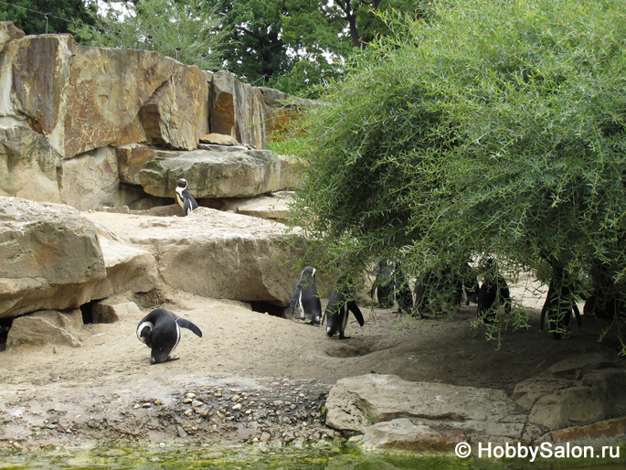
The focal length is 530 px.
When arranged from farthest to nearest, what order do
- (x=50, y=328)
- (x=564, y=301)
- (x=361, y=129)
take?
1. (x=50, y=328)
2. (x=361, y=129)
3. (x=564, y=301)

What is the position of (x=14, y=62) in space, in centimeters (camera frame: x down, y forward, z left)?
(-336, 1036, 583)

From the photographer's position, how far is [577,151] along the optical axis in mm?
2984

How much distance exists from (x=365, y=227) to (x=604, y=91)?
85.1 inches

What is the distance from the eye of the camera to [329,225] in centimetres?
495

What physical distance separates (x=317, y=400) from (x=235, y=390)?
63 cm

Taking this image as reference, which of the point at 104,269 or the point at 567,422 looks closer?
the point at 567,422

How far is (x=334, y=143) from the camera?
4191 mm

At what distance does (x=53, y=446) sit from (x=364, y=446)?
200 cm

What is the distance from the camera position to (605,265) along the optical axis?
347cm

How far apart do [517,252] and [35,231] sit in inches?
170

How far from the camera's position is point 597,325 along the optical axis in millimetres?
5719

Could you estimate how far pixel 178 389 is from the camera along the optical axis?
13.3 feet

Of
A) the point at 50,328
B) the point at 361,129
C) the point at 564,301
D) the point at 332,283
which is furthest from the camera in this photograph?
the point at 332,283

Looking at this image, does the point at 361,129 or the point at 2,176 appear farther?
the point at 2,176

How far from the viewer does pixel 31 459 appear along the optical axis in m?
3.22

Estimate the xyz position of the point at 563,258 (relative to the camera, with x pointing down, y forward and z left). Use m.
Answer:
(0.14, 3.27, -1.54)

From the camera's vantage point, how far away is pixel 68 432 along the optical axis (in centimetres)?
354

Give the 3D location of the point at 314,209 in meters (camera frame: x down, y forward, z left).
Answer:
(-0.22, 4.64, -0.02)

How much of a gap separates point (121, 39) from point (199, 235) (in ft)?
37.2

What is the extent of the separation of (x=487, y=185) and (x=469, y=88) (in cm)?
73

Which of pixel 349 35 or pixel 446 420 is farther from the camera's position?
pixel 349 35

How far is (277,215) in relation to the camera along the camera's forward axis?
1065 centimetres
